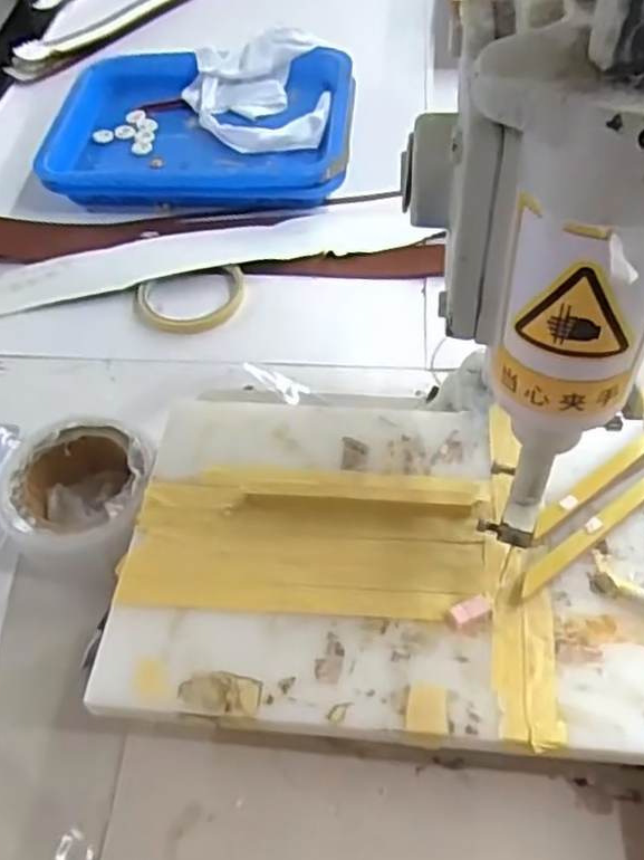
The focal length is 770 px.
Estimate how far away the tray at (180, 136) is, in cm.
75.8
